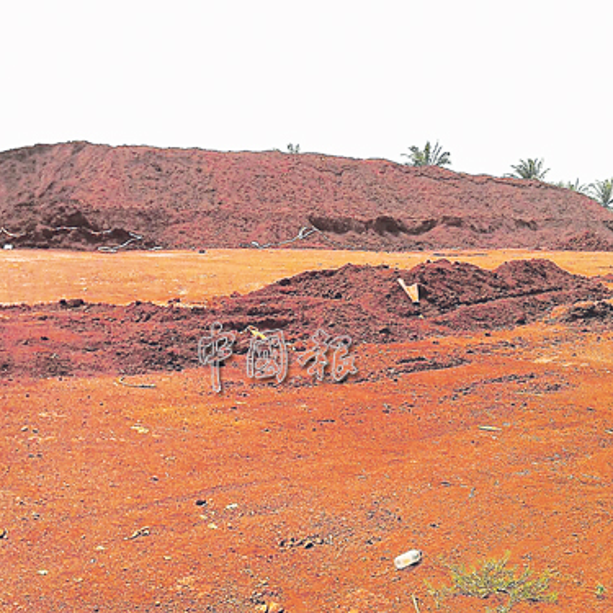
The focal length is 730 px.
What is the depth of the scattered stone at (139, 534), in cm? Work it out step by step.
Edge pixels: (126, 537), (150, 530)
True span ≈ 13.9 cm
Apparent span = √((150 − 126)² + (537 − 530)²) = 25 px
Distance = focal length × true span ÷ apparent span = 730 × 13.9 ÷ 25 = 405.9 cm
